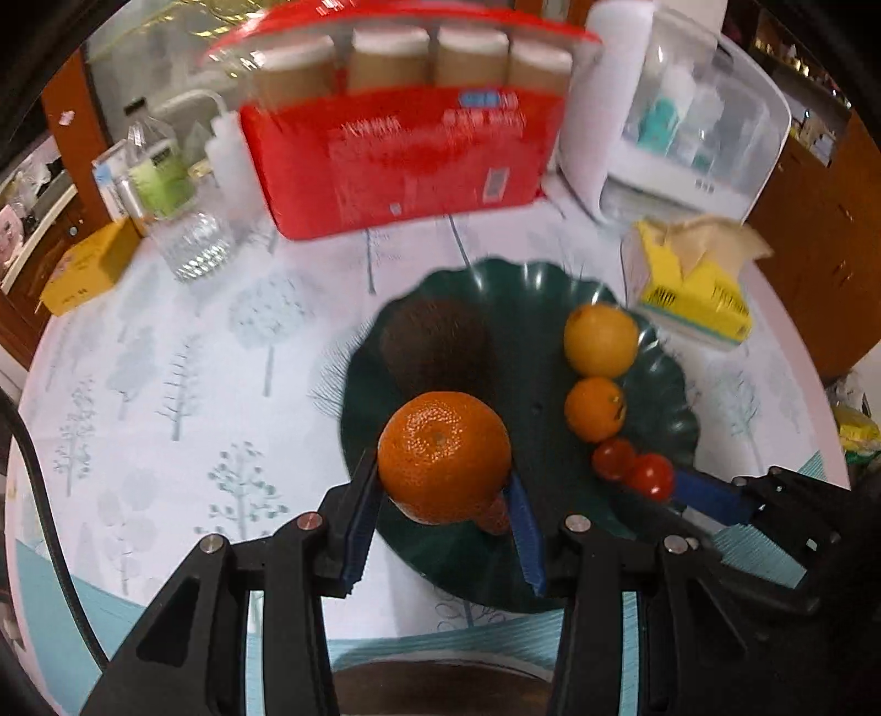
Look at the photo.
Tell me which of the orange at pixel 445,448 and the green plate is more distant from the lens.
the green plate
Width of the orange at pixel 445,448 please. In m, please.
0.043 m
